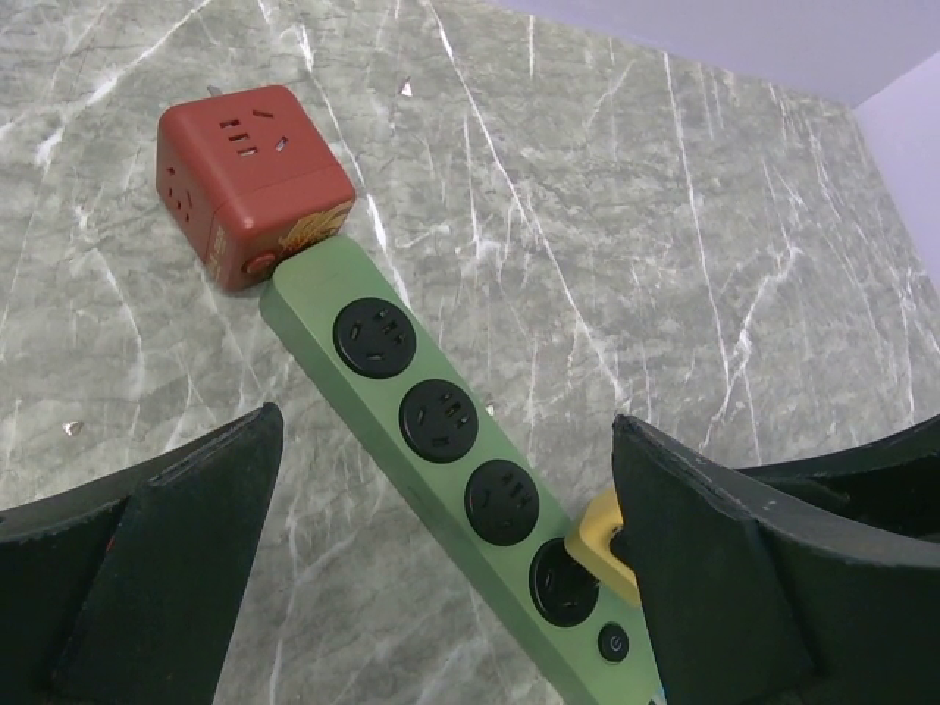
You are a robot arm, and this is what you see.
Which way — left or right — should the gripper slide to line up with the red box near (253, 184)?
left
If you had to move the green power strip by hand to line it up with the gripper, which sideways direction in the image would you move it?
right
Up or down in the image: which way must the red box near (253, 184) move to reach the green power strip?
down
Would moving the gripper ahead by 5 cm carry its fingertips past the red box near (253, 184)?
no
